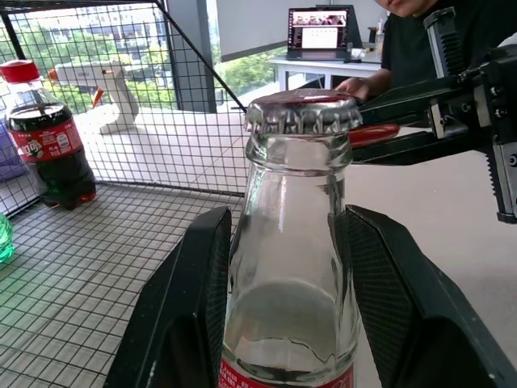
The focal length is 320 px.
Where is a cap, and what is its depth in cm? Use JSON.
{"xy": [302, 111], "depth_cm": 8.4}
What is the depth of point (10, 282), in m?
0.261
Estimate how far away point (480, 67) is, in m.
0.140
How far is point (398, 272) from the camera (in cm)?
6.4
